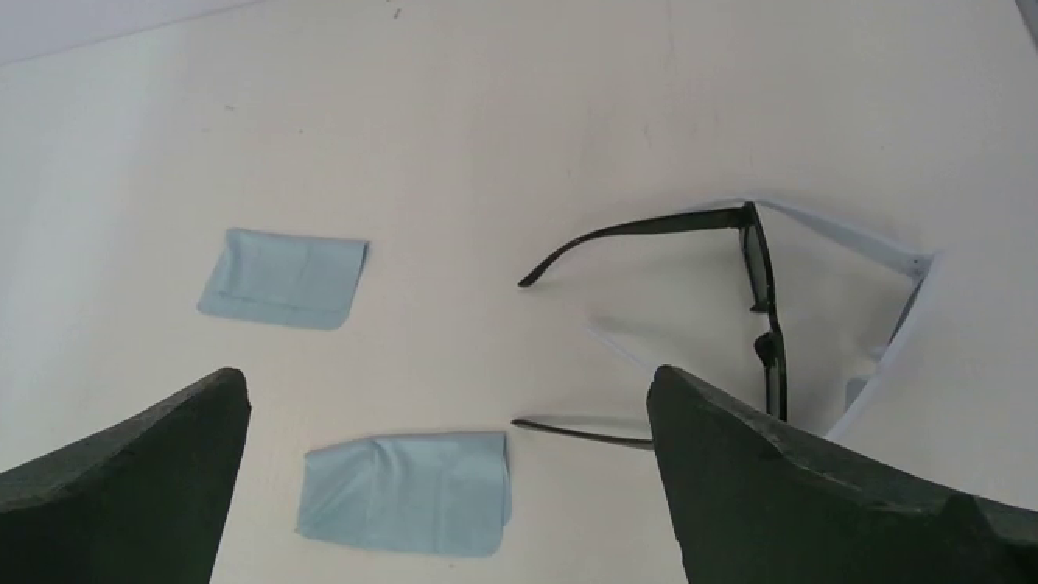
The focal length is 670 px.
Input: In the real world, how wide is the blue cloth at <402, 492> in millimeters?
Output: Around 69 millimetres
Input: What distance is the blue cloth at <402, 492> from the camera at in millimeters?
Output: Around 413 millimetres
